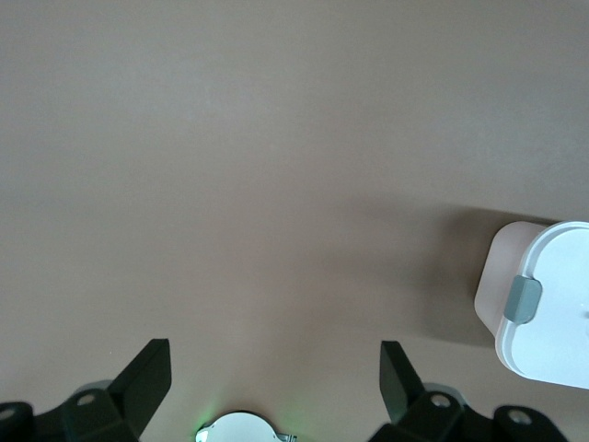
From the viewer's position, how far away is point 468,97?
57.7 cm

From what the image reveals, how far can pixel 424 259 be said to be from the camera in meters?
0.639

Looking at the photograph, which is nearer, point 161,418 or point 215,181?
point 215,181

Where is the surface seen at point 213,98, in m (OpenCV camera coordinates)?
(-0.137, -0.208, 0.584)

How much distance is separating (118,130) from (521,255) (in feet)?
2.156

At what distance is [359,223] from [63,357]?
0.631 meters

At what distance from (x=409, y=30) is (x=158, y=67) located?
405 mm

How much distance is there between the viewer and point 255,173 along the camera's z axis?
0.610m

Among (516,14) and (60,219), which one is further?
(60,219)

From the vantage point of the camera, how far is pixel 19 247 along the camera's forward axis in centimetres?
64.6

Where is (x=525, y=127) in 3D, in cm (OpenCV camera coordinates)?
(37.9, -16.1, 58.6)

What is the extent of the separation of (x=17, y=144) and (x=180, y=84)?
304 millimetres

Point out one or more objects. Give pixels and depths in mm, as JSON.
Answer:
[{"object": "box", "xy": [548, 313], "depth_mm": 494}]

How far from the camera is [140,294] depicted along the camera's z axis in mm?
662

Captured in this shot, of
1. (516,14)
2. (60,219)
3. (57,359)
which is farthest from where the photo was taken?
(57,359)

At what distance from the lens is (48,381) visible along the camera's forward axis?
0.707 meters

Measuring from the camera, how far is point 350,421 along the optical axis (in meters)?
0.716

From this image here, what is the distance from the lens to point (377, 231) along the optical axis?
0.629m
